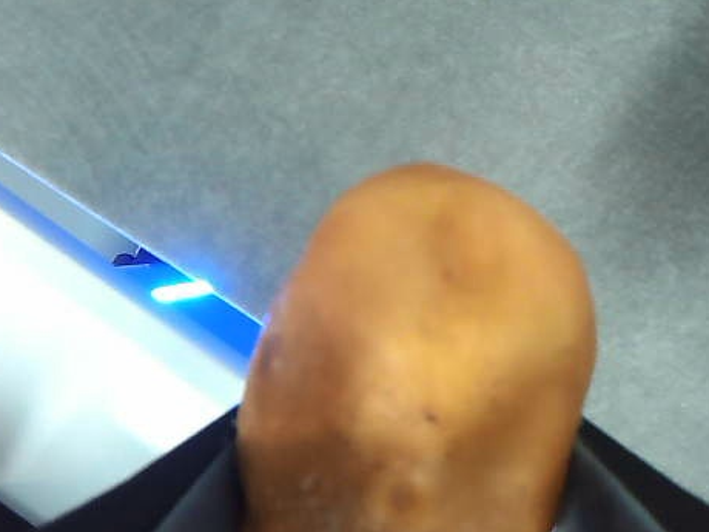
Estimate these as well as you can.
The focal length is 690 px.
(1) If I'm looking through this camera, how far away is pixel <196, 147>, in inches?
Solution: Around 12.8 inches.
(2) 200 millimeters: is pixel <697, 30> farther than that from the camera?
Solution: yes
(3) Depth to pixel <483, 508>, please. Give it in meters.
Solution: Around 0.094 meters.
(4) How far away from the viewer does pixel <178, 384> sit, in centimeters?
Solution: 34.3 centimeters, roughly.
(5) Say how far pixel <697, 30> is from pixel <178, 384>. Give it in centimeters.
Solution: They're about 28.0 centimeters apart.
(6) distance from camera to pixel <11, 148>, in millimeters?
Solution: 341 millimeters.
